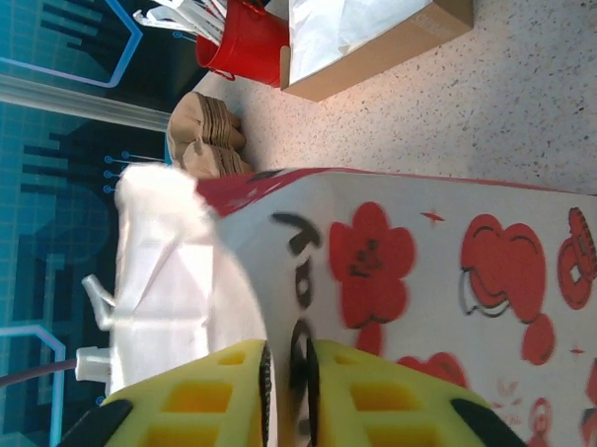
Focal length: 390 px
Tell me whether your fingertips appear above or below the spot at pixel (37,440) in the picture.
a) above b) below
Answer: a
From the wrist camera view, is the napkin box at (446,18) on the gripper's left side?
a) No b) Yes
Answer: a
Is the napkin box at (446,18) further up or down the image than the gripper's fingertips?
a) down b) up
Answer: b
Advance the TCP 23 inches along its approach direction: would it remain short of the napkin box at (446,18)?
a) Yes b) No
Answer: b
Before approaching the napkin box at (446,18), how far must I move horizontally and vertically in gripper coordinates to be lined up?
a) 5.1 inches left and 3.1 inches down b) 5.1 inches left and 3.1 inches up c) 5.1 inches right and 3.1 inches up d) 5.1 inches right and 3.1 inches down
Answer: c
